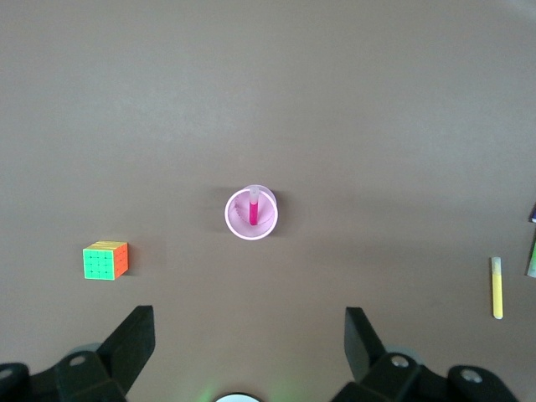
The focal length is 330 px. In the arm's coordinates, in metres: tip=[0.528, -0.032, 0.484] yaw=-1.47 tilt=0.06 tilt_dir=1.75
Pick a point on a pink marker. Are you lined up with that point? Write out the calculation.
Pink marker: pixel (254, 190)
Spot straight below the gripper: (277, 218)
Offset right in the picture ≈ -0.042 m
Offset up in the picture ≈ 0.050 m
Picture right, in the arm's axes = (cos(yaw), sin(yaw)) = (cos(-1.47), sin(-1.47)) = (0.101, -0.995)
Picture up, in the arm's axes = (-sin(yaw), cos(yaw)) = (0.995, 0.101)
Move = offset right × picture right + offset up × picture up = -0.042 × (0.101, -0.995) + 0.050 × (0.995, 0.101) = (0.046, 0.047) m
Target = tip + move = (0.528, -0.032) + (0.046, 0.047) = (0.574, 0.015) m
Distance to move = √(0.046² + 0.047²) = 0.066 m
Lined up (within 0.02 m)? 0.066 ≥ 0.02, so no
